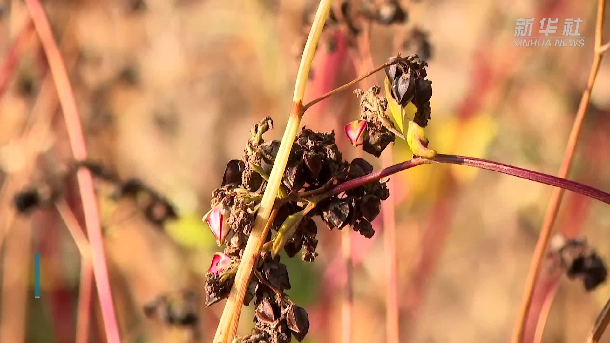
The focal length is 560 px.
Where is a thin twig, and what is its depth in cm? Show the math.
Pixel: (348, 84)
Edge pixels: (303, 108), (397, 59)
Apparent size = √((397 - 303)² + (108 - 59)²) = 106 px
Real size ≈ 1.7 cm
Depth = focal length · real size / apparent size = 560 · 1.7 / 106 = 9.0 cm
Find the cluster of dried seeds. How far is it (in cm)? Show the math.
Pixel: (297, 181)
Edge pixels: (238, 340), (377, 90)
Apparent size = √((377 - 238)² + (340 - 90)²) = 286 px
Real size ≈ 4.9 cm
Depth = focal length · real size / apparent size = 560 · 4.9 / 286 = 9.6 cm
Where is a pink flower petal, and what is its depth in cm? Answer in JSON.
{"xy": [218, 222], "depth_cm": 9.5}
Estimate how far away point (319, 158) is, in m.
0.096
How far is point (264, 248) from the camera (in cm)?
9.5
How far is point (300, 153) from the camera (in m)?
0.096
